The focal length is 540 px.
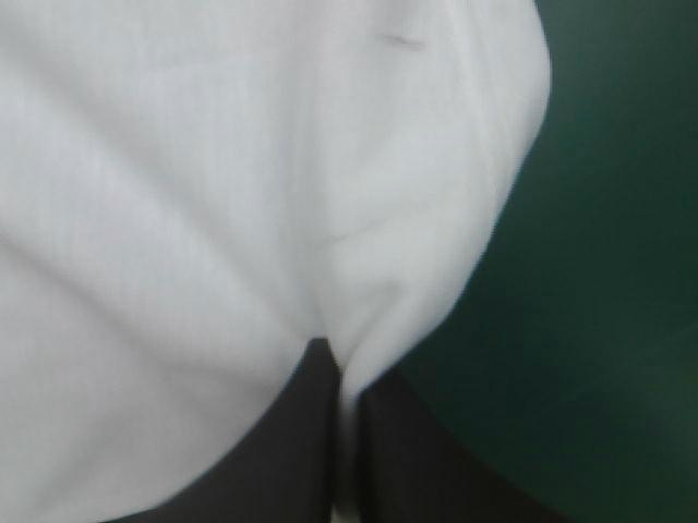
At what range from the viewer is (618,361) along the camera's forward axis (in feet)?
0.49

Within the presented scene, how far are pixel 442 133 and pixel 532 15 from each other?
0.03 metres

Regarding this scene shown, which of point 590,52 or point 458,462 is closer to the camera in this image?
point 458,462

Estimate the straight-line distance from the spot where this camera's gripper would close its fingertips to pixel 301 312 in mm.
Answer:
26

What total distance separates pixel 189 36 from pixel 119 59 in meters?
0.02

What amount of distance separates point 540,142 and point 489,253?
30mm

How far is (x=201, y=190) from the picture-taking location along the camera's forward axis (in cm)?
13.4

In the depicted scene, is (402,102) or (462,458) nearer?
(462,458)

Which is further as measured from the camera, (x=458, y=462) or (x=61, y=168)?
(x=61, y=168)

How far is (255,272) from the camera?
138mm

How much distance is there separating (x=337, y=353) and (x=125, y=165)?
7.1cm

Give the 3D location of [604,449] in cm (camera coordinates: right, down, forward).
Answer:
(7.5, 6.2, 15.8)

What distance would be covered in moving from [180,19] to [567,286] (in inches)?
4.67

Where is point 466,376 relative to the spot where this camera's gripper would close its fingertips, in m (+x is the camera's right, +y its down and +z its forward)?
(0.032, 0.008, 0.030)

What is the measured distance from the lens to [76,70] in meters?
0.13

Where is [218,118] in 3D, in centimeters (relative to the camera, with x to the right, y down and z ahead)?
(-3.1, -2.9, 13.2)

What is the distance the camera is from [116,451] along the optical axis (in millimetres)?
147

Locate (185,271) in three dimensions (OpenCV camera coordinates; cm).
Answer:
(-4.0, 0.9, 13.5)

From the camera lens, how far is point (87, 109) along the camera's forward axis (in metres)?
0.13

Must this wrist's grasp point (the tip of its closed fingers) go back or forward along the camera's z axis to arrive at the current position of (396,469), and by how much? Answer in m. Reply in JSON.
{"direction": "back", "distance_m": 0.050}

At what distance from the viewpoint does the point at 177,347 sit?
0.14 meters

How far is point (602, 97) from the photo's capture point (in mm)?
131

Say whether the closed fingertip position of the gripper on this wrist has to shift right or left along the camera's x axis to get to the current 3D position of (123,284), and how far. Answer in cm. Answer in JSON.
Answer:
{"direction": "left", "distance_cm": 5.7}

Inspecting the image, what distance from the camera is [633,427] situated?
15.6cm

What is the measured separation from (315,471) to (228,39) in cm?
10.1
